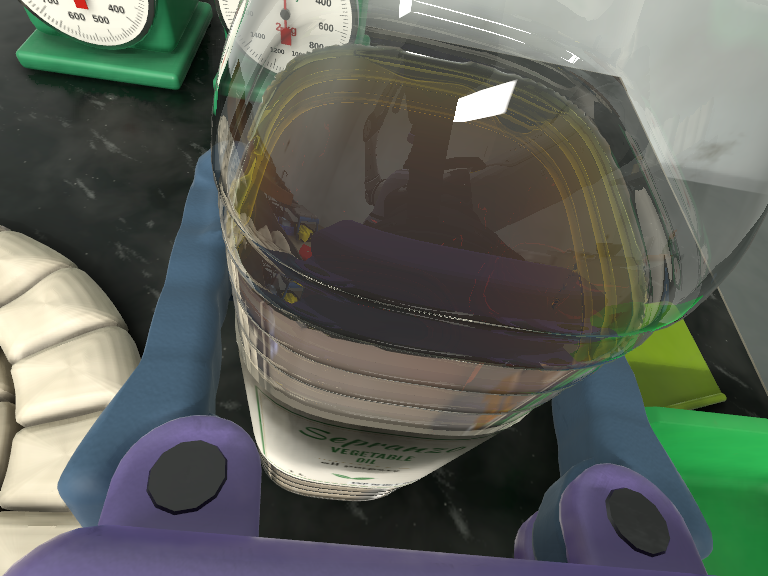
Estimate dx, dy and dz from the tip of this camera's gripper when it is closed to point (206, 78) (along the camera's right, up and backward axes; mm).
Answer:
(-178, 183, -277)

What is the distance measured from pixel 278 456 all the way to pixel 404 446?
5.3 cm

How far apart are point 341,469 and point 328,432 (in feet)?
0.130

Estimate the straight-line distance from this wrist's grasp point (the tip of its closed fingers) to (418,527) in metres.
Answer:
0.182

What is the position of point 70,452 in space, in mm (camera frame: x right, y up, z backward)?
(-146, -76, -195)

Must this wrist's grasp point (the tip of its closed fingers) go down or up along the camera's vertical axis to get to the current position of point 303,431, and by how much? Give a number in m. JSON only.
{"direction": "down", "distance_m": 0.056}

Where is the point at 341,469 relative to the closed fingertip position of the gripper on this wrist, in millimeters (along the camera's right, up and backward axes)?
(-17, -77, 8)

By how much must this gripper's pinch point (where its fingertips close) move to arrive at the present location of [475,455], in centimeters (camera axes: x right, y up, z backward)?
(5.1, -12.5, -12.3)

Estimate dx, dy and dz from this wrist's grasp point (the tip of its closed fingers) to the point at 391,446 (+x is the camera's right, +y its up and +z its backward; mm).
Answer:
(-3, -60, 36)

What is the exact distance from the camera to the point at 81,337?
0.743 feet

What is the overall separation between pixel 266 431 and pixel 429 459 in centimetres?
4.5

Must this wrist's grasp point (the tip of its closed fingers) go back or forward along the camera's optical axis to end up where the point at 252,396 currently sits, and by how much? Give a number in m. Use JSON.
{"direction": "back", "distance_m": 0.033}

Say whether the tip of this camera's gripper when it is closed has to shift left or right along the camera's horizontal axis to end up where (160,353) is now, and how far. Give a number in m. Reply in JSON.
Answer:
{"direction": "left", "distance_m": 0.041}

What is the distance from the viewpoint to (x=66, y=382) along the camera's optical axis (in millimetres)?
211

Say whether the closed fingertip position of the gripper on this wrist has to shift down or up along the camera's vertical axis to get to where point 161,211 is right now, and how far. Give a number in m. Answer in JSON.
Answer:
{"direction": "up", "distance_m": 0.035}

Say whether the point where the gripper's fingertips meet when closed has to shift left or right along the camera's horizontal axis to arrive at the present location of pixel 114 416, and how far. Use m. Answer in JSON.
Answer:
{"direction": "left", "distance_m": 0.043}

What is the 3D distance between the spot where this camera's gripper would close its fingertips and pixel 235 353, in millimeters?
177

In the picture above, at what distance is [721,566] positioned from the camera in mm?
242

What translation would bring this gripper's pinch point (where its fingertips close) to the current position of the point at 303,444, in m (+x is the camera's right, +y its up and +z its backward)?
(-0.025, -0.062, 0.027)

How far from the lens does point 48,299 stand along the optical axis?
232mm
